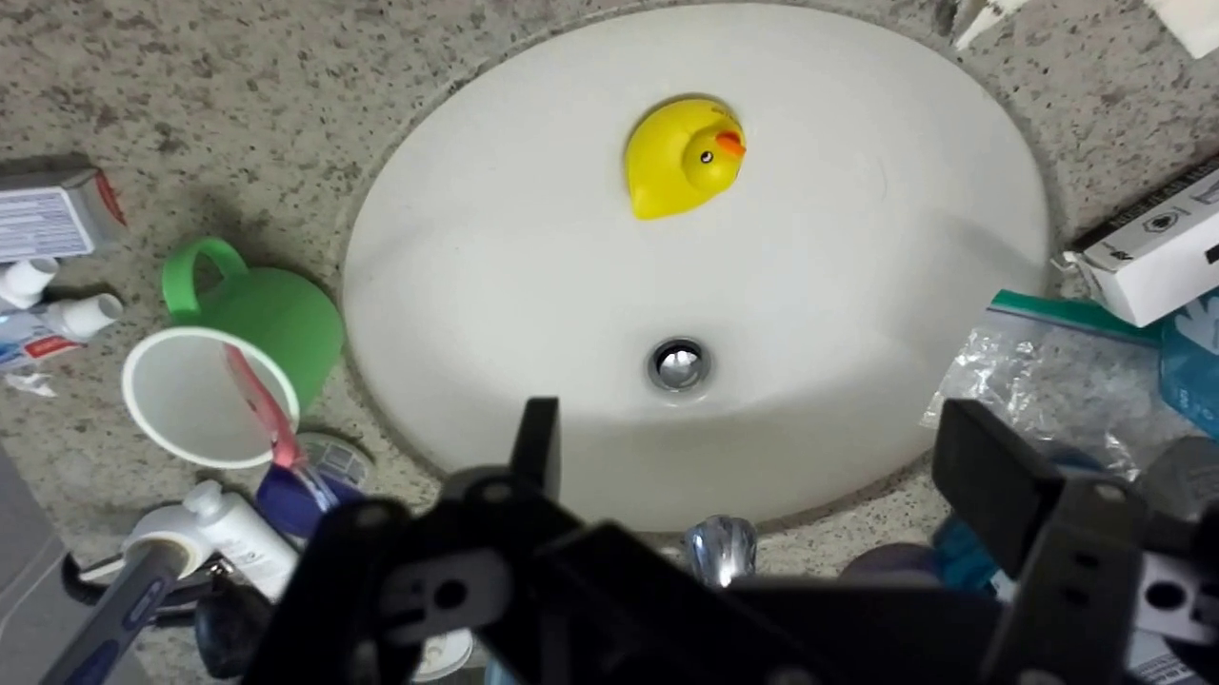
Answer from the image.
> will need to grip the orange-billed yellow duck seen at 678,162, how wide is it
Options: 2.6 in | 1.5 in | 0.5 in | 0.9 in
2.6 in
> Estimate the camera's range to the sink seen at 514,285.
Options: 16.5 in | 30.9 in
16.5 in
> Checking: how far is the orange-billed yellow duck seen at 678,162 from my camera right now?
Options: 10.1 in | 14.7 in | 6.9 in | 4.7 in
14.7 in
